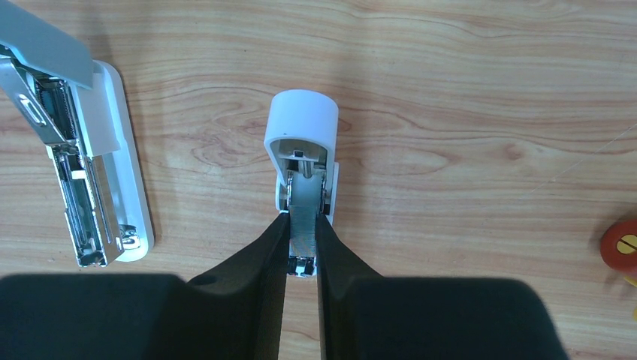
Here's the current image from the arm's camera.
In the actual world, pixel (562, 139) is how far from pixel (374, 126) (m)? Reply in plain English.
The real-world distance between pixel (562, 139) and pixel (374, 126) is approximately 0.090 meters.
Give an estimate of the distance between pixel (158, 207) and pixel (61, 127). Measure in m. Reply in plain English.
Between pixel (158, 207) and pixel (61, 127), the distance is 0.060 meters.
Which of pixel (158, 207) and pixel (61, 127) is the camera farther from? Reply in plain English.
Seen from the camera, of pixel (158, 207) and pixel (61, 127) the further one is pixel (158, 207).
